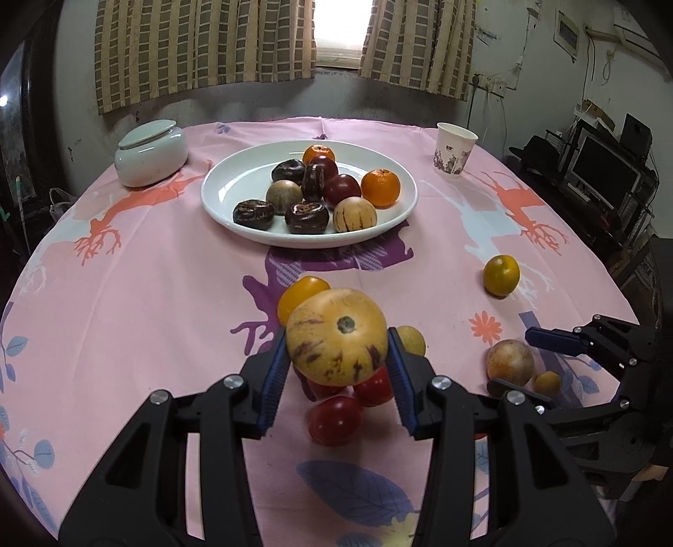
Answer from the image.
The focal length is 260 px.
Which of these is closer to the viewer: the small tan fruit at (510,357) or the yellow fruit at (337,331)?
The yellow fruit
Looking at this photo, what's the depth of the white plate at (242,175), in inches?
12.4 inches
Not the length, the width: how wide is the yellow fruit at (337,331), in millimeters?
42 millimeters
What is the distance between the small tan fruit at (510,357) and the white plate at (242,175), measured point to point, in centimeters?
35.6 centimeters
